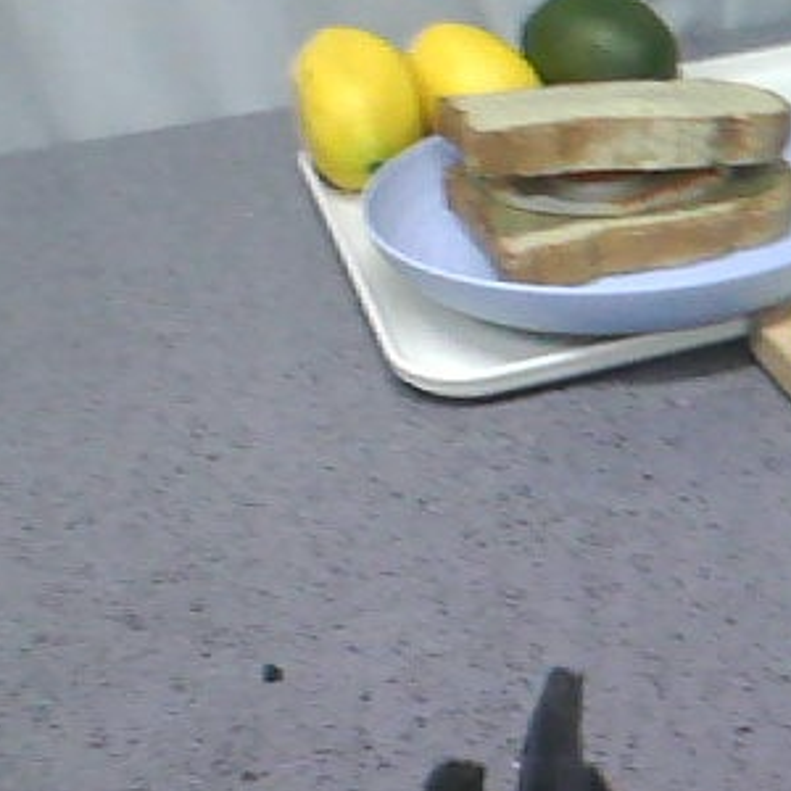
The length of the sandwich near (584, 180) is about 14.9 cm.
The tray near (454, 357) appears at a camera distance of 52.3 cm.
